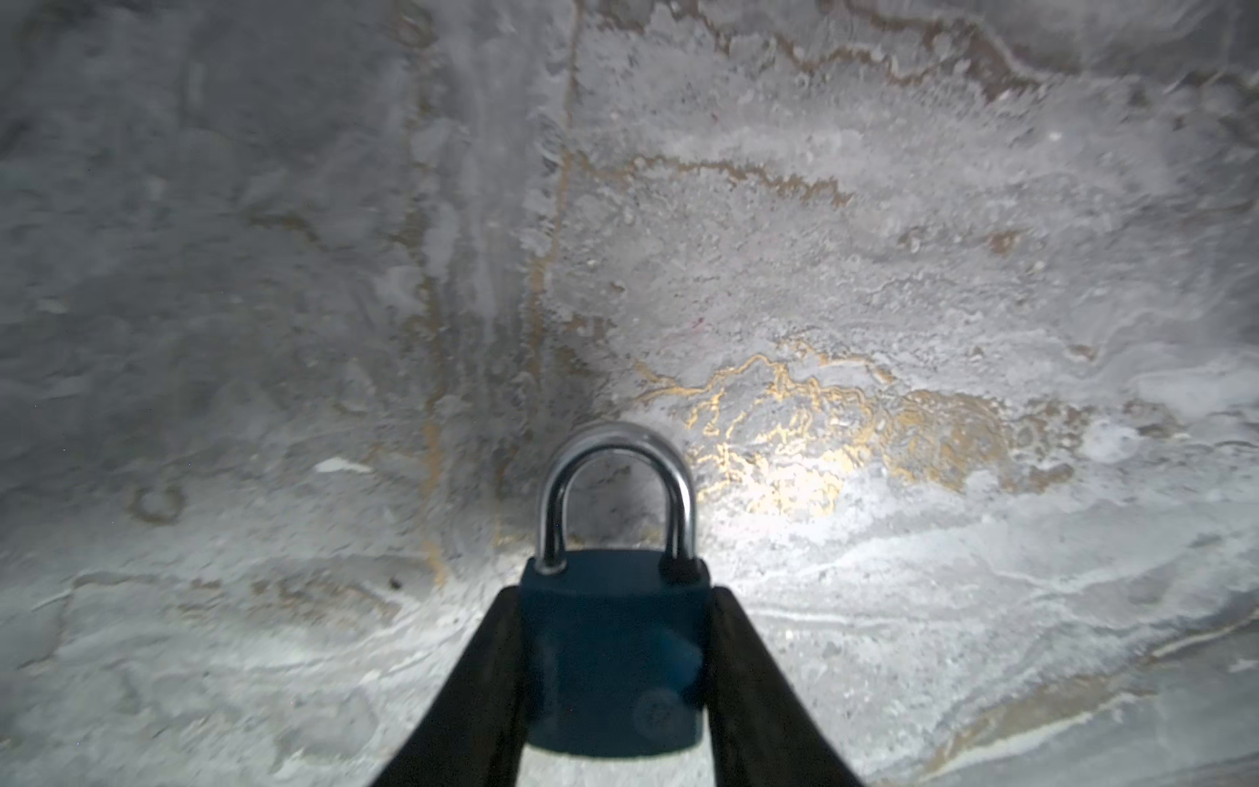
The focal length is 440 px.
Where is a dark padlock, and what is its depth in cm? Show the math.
Pixel: (614, 608)
Edges: (520, 589), (709, 589)
Size in the image = 709 - 520 = 189 px
Actual size ≈ 3.6 cm
Distance from the camera = focal length * actual size / size in the image = 440 * 3.6 / 189 = 8.4 cm
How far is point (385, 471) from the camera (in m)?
0.121
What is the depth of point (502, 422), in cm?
12.1
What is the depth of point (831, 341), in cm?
12.1
